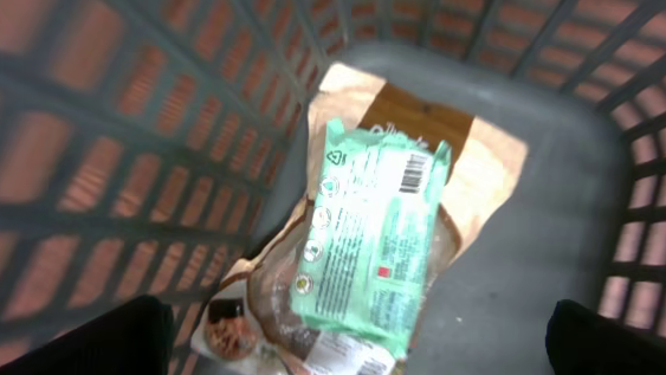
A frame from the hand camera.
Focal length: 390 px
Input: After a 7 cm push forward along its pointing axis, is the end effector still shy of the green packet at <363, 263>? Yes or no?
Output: Yes.
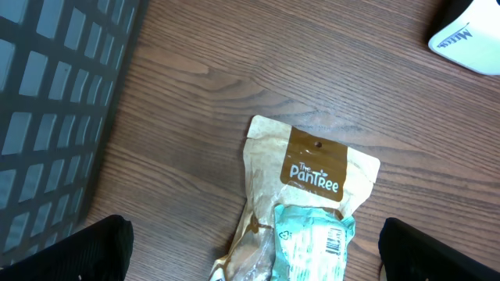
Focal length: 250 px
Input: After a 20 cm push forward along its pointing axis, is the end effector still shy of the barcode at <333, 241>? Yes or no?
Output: No.
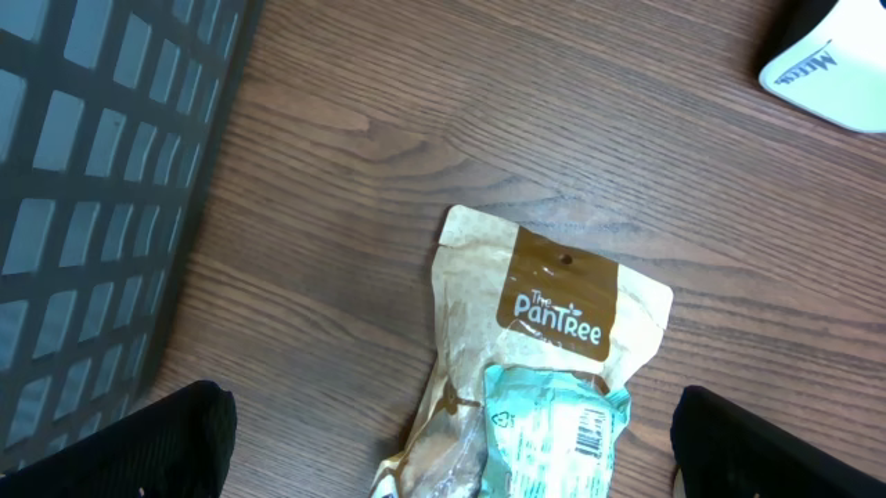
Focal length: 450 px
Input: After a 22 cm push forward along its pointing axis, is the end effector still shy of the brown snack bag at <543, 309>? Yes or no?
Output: No.
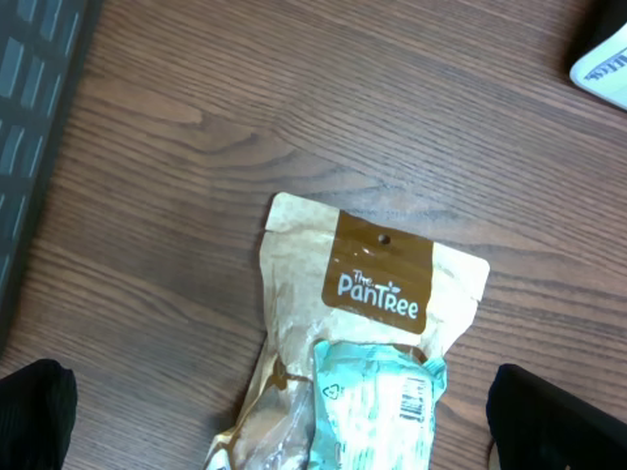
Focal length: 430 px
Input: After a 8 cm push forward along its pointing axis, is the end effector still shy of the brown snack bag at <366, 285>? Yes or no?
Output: Yes.
